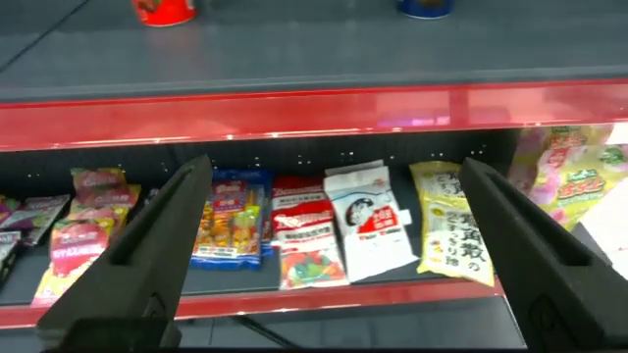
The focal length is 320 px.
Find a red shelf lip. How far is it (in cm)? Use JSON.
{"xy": [192, 118], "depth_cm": 27.5}
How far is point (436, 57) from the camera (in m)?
0.306
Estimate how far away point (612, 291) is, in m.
0.072
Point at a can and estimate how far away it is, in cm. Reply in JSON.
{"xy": [155, 15], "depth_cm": 36.7}
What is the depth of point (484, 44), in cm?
32.3
